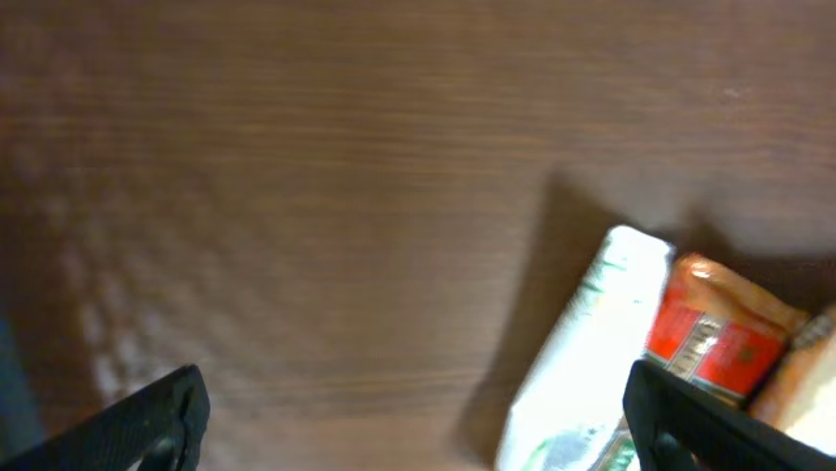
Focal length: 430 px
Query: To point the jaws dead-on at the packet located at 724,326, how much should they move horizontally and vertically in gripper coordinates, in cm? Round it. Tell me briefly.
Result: You'd move 19 centimetres to the right and 9 centimetres down.
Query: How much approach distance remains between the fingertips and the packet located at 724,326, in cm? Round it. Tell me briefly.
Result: It's 14 centimetres.
